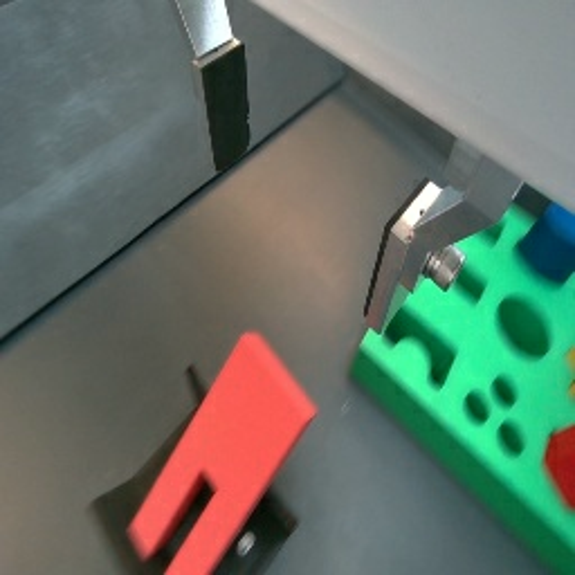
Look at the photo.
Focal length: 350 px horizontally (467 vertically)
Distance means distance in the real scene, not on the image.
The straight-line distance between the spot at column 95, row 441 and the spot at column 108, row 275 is 0.137 metres.
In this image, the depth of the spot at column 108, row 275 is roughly 0.388 metres.
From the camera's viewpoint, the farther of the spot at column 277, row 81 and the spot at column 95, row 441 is the spot at column 277, row 81.
